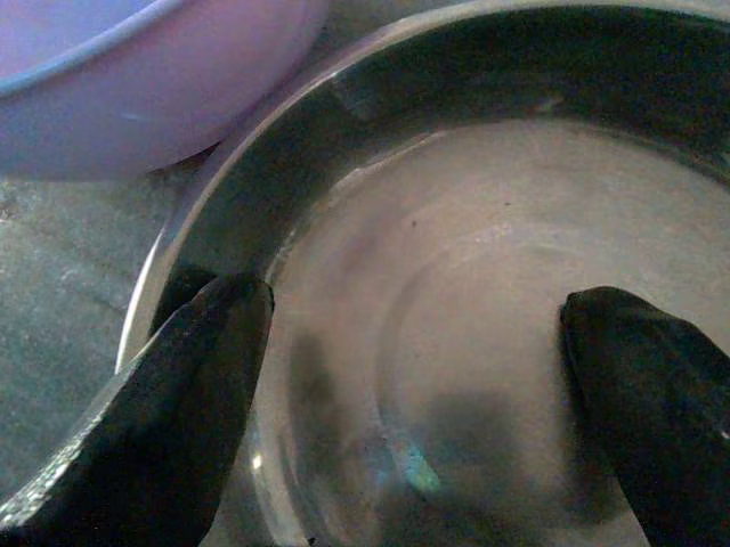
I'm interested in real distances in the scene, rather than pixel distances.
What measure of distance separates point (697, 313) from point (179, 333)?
0.104 meters

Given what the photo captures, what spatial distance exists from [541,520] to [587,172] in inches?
2.94

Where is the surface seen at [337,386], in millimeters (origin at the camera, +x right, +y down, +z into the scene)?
(-7, 27, 104)

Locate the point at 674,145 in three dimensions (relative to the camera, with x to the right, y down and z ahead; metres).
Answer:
(0.068, -0.027, 0.103)

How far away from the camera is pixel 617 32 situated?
8.9cm

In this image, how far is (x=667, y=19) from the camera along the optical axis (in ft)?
0.281

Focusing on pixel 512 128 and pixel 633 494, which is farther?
pixel 512 128

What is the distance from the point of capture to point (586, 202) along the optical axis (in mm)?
107

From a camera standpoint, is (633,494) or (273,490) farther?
(273,490)

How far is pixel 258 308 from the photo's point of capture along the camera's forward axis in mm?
92

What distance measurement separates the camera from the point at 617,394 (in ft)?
0.253

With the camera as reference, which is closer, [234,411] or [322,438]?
[234,411]

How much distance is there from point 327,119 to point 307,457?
74 mm

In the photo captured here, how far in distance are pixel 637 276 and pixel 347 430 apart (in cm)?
7.1

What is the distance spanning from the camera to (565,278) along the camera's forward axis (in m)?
0.102

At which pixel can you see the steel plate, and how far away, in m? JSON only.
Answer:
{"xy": [457, 263], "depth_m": 0.109}

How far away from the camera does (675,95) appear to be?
96mm

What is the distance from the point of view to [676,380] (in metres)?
0.063
